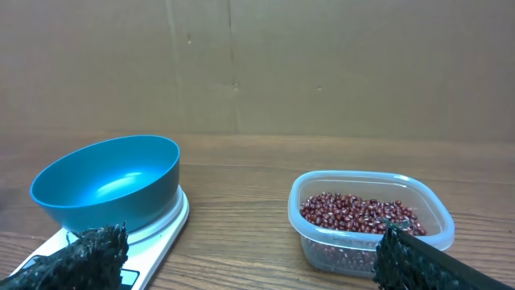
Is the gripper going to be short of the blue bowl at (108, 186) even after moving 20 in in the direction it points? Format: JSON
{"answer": false}
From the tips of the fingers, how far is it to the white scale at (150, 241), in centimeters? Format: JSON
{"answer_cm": 26.6}
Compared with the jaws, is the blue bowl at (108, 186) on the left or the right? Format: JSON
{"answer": "left"}
